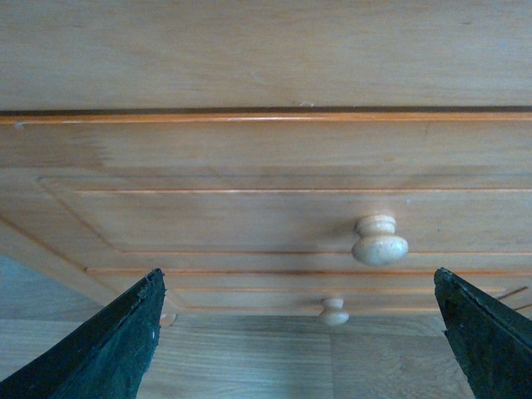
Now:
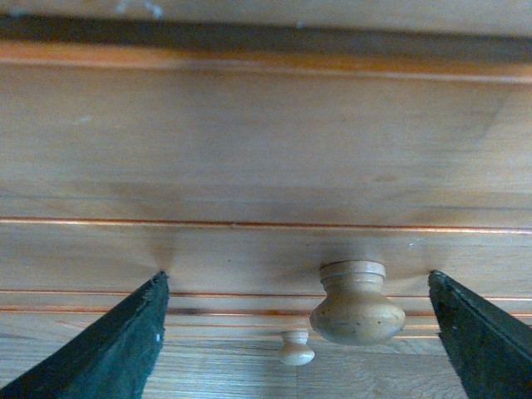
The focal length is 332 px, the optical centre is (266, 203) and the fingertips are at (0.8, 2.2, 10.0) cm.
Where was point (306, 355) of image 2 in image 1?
[342, 315]
